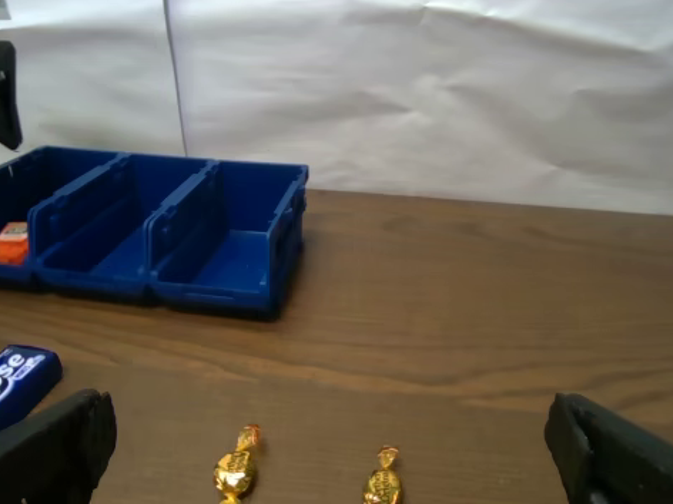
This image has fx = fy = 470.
[INFO] forward reach from the fingertips to the blue three-compartment tray at x=174, y=228: 277 millimetres.
[INFO] jaw tips to the dark blue mint box at x=0, y=395 forward along the tool axis: 128 millimetres.
[INFO] the dark blue mint box at x=0, y=395 offset above or below gripper aim (wrist camera): Down by 135 millimetres.
[INFO] the dark blue mint box at x=0, y=395 lateral offset from jaws: Left by 205 millimetres.
[INFO] the blue three-compartment tray at x=174, y=228 lateral offset from jaws: Left by 140 millimetres.
